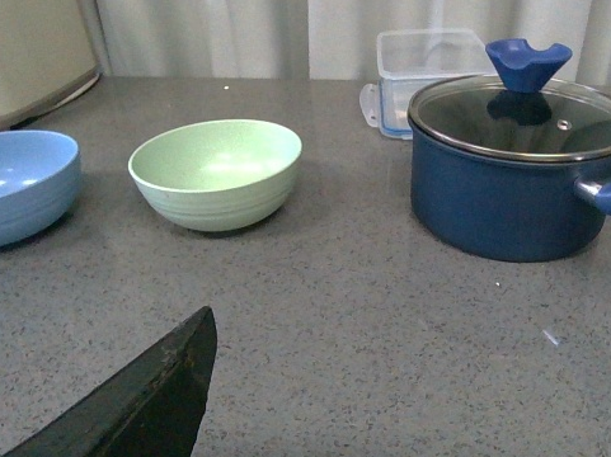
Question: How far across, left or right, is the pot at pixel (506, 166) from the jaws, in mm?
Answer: Right 78 mm

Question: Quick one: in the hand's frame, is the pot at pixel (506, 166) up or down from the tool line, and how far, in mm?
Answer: Down 72 mm

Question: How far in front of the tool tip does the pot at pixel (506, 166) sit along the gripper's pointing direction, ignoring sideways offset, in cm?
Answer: 22.2 cm

